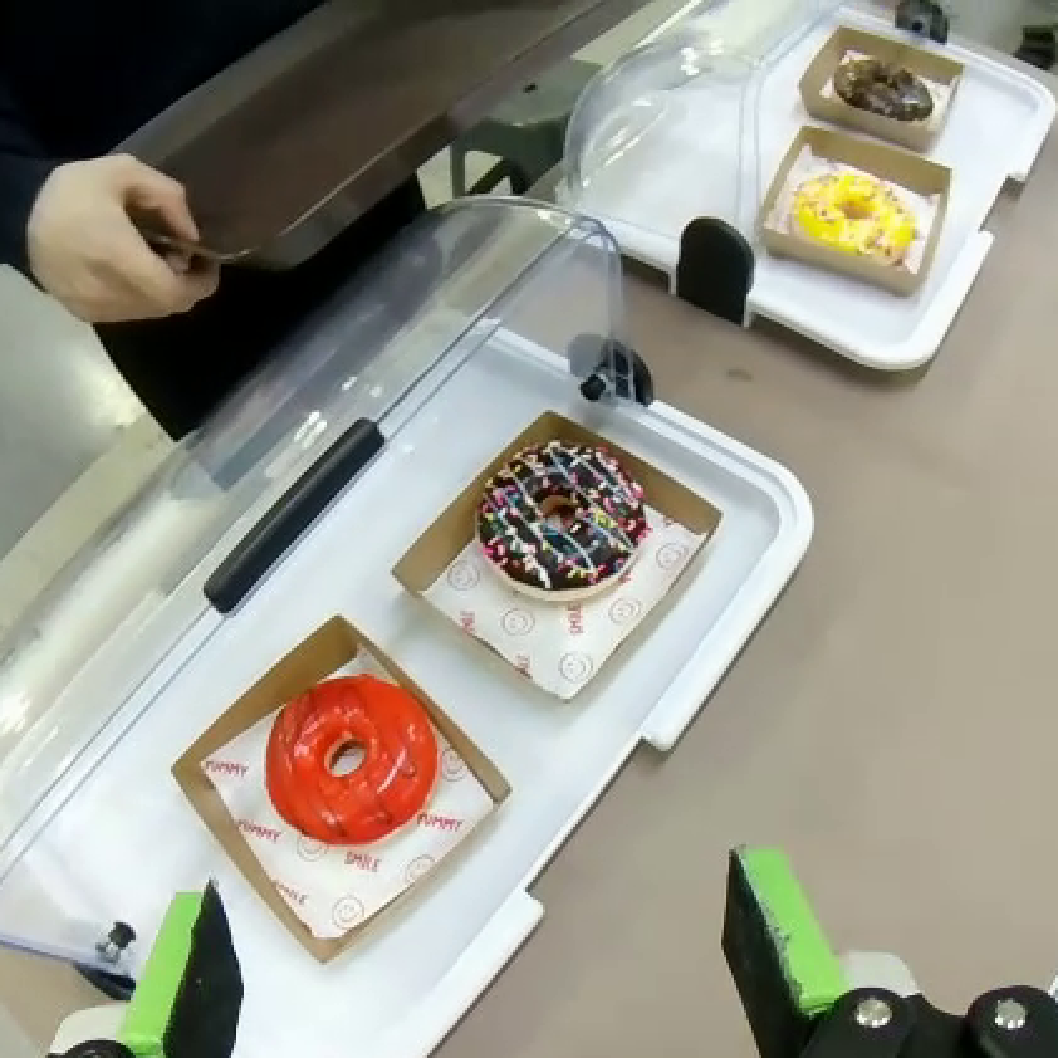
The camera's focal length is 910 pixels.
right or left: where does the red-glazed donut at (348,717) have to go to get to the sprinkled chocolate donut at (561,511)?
right
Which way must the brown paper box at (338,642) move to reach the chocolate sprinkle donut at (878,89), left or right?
right
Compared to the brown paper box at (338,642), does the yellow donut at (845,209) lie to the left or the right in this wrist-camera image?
right
